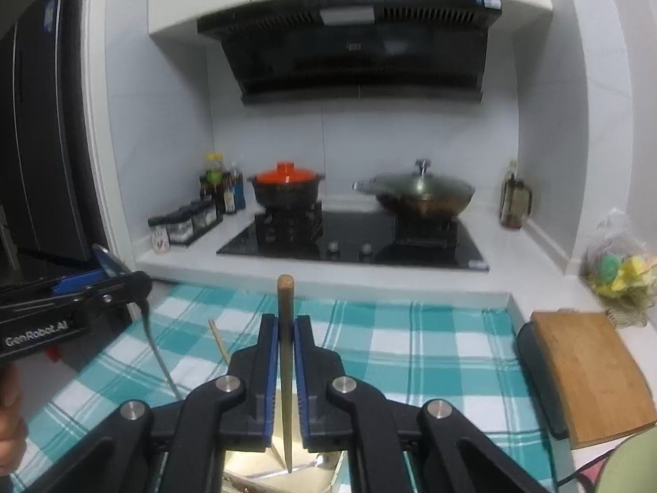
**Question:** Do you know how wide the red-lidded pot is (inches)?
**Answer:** 7.8 in.

